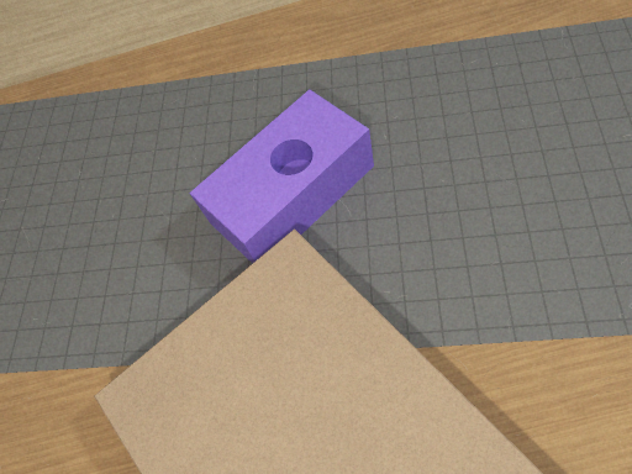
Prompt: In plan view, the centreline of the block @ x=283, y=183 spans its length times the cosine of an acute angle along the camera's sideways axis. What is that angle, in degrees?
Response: 44

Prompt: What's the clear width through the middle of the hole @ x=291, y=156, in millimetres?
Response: 27

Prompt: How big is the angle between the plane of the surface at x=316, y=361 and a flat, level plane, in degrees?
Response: 0

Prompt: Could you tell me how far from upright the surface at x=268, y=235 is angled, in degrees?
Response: 0

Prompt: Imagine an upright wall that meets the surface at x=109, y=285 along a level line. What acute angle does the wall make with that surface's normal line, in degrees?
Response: 0

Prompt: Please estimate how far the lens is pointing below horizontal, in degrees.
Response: 60

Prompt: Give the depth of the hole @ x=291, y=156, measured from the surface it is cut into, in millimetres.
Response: 21

